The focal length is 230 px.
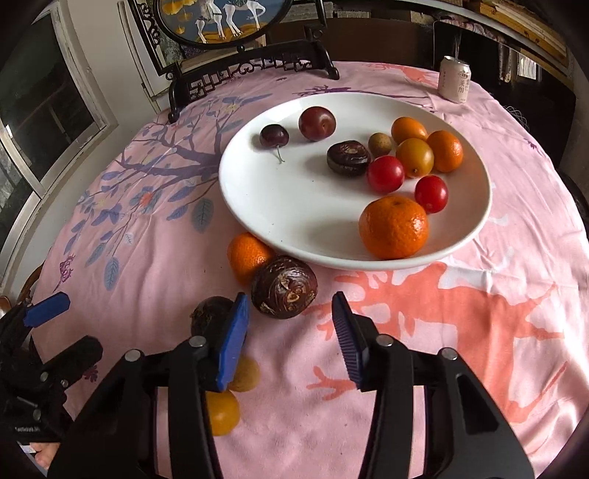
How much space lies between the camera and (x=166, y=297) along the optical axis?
0.542 feet

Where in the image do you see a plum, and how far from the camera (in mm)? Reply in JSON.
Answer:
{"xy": [317, 123], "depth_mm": 213}

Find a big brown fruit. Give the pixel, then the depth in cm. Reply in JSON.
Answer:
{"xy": [284, 287], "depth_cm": 12.4}

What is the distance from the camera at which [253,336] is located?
0.140 meters

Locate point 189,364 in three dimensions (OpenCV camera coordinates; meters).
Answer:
(-0.034, 0.042, 0.063)

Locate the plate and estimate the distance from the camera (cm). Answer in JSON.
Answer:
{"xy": [258, 206], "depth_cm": 18.1}

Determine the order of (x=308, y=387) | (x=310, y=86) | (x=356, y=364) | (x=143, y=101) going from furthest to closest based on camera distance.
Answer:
(x=143, y=101)
(x=310, y=86)
(x=308, y=387)
(x=356, y=364)

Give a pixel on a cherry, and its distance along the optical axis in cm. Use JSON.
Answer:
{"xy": [274, 136], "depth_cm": 22.0}

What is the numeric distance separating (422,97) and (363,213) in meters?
0.340

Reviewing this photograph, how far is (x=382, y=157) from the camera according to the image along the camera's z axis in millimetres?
164

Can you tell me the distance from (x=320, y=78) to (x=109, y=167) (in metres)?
0.492

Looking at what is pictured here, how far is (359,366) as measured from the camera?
0.070m

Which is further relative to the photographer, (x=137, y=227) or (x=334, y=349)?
(x=137, y=227)

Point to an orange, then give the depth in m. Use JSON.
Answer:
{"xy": [247, 256], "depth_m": 0.138}

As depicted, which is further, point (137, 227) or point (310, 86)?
point (310, 86)

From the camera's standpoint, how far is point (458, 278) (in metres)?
0.132

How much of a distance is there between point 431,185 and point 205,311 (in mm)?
182

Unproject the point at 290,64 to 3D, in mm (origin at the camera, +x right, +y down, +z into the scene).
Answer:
(-3, -415, 415)

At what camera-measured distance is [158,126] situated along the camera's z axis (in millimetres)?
420

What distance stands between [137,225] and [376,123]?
1.038ft

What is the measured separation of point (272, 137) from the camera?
220 millimetres

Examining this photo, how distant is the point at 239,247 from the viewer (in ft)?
0.465
